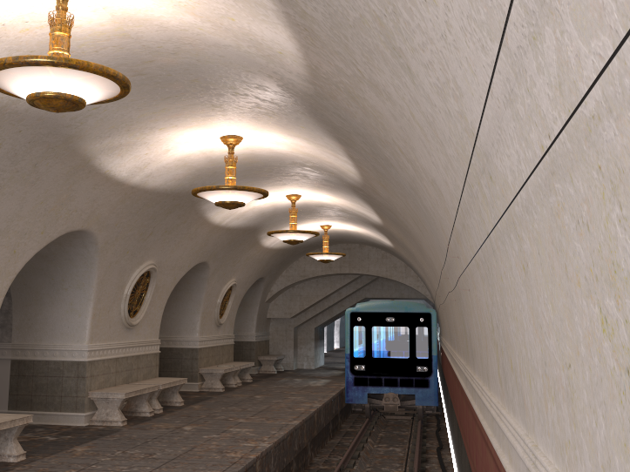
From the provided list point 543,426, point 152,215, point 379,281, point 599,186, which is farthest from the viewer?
point 379,281

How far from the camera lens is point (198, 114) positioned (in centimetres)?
891

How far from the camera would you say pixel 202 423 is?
12.3m

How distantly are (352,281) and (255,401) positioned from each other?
1008cm

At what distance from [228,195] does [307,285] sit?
1565 cm

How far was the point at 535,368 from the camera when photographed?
2.53 m

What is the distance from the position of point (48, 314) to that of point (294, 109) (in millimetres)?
6377

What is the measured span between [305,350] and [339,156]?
17.8 meters

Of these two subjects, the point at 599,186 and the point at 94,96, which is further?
the point at 94,96

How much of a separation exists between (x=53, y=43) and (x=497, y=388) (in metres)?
3.65

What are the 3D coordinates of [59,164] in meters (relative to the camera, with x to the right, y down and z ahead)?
(-2.96, -0.83, 8.81)

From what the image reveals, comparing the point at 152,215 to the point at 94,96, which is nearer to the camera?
the point at 94,96

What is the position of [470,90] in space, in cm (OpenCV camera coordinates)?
(44, -42, 220)

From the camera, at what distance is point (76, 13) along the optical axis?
5.89m

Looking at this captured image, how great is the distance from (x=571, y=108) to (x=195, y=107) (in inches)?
301

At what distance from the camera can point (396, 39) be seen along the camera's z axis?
3054 mm

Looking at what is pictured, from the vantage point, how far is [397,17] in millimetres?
2768

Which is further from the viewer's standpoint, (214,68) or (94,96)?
(214,68)

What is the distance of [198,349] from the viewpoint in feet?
58.5

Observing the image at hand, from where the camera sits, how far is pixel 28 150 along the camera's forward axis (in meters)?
8.09

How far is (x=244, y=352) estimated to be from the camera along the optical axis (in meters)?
23.8

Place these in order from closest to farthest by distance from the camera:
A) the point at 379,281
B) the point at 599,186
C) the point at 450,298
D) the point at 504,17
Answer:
1. the point at 599,186
2. the point at 504,17
3. the point at 450,298
4. the point at 379,281

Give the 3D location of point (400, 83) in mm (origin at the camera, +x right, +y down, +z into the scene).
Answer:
(402, -722, 3639)
